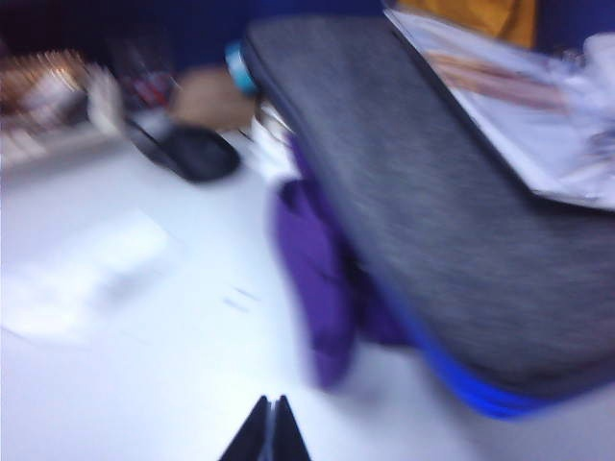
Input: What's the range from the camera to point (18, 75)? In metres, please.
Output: 0.504
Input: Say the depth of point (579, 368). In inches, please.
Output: 6.1
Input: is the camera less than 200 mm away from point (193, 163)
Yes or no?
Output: no
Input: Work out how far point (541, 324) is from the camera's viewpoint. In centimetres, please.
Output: 16.7
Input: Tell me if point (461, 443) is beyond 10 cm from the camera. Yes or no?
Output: yes
